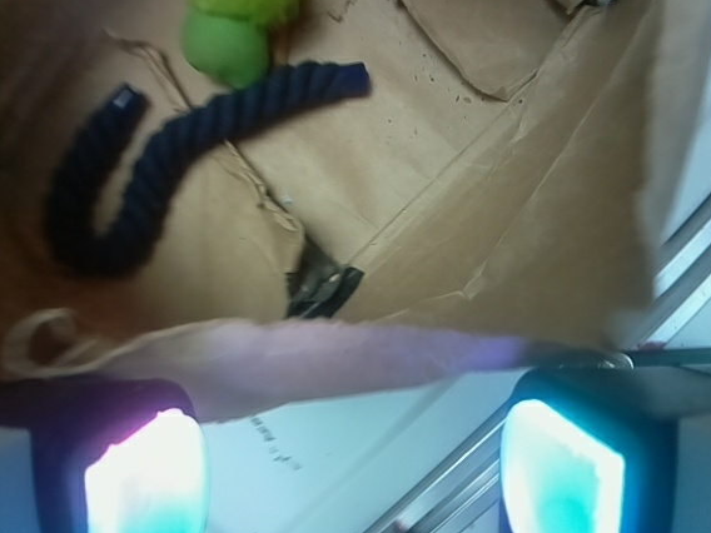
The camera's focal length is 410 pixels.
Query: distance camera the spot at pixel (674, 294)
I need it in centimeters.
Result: 18.9 centimeters.
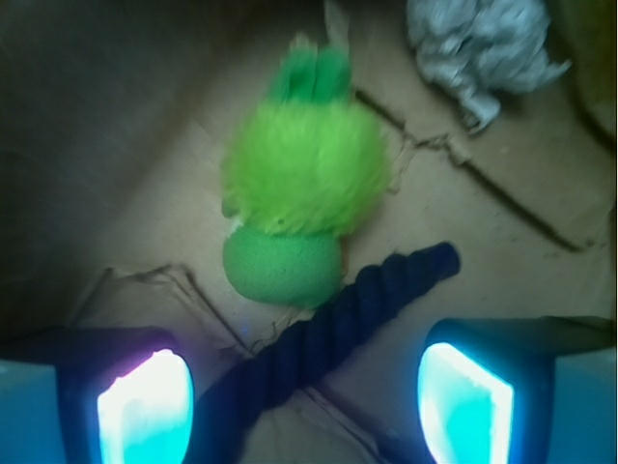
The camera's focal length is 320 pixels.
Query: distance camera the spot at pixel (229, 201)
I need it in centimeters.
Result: 9.0 centimeters.
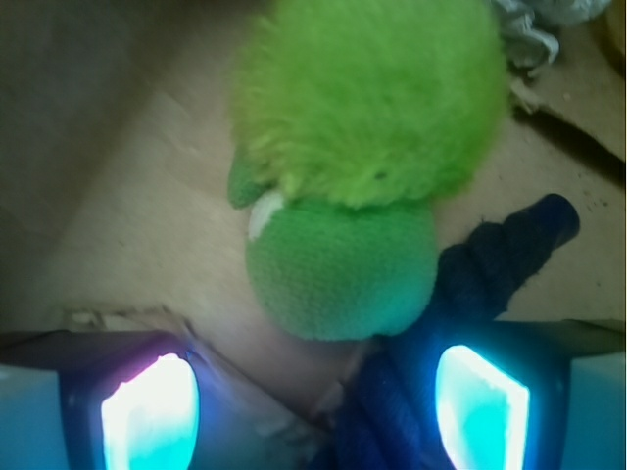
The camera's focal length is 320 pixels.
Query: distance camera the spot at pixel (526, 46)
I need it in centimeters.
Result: 9.3 centimeters.
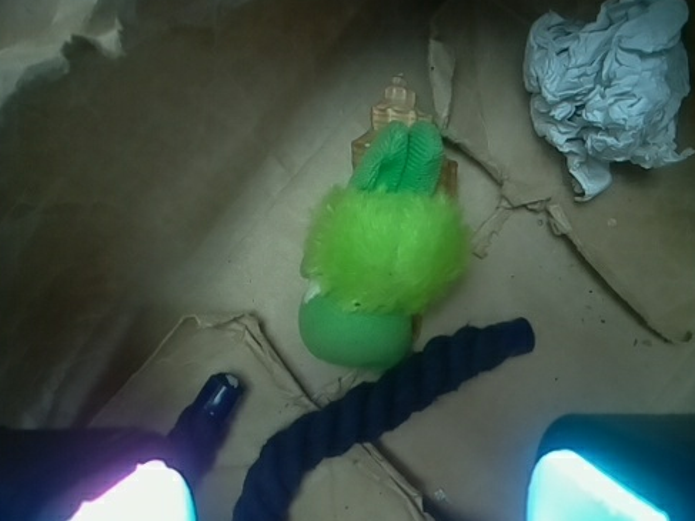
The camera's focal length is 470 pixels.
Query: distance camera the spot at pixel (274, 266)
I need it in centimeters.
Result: 17.6 centimeters.
